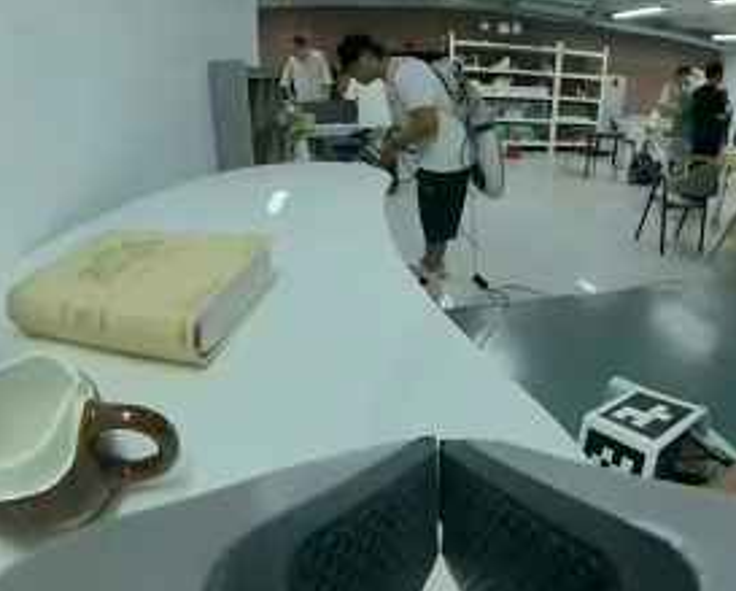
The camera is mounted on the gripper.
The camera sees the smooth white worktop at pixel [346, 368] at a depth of 0.3 meters.
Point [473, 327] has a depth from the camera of 1.7 meters.
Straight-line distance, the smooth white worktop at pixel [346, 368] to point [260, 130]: 1.6 meters.
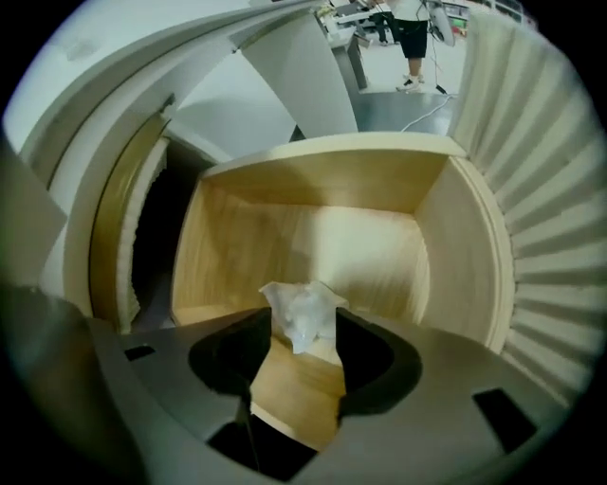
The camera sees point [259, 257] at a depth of 0.2 meters.
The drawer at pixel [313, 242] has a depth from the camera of 0.2 meters.
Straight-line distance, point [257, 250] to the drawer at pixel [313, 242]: 0.1 meters.
